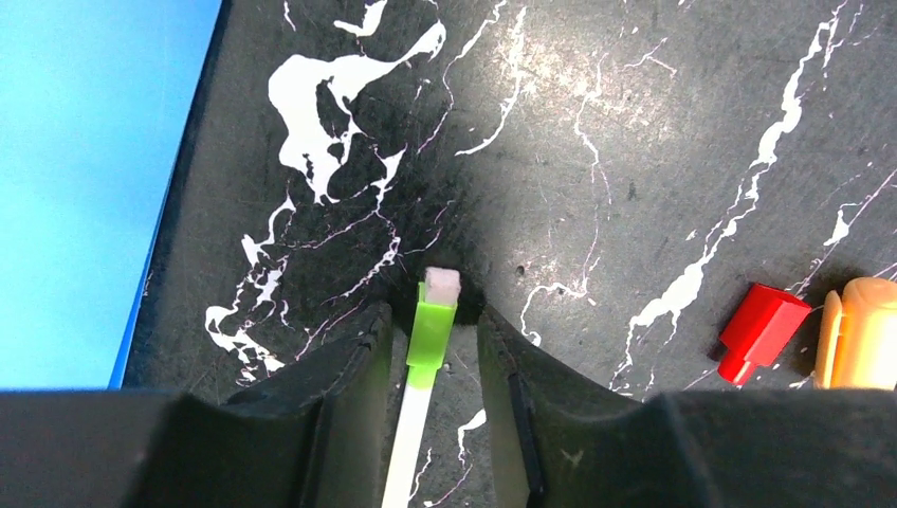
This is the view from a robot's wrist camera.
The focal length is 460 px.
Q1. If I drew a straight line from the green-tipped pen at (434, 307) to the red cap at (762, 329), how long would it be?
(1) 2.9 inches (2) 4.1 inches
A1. (2) 4.1 inches

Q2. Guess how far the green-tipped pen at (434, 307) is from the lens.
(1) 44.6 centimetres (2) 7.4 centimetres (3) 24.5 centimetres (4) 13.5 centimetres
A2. (4) 13.5 centimetres

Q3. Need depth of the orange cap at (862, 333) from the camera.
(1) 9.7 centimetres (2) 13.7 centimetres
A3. (2) 13.7 centimetres

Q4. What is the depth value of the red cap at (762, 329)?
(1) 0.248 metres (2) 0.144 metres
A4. (2) 0.144 metres

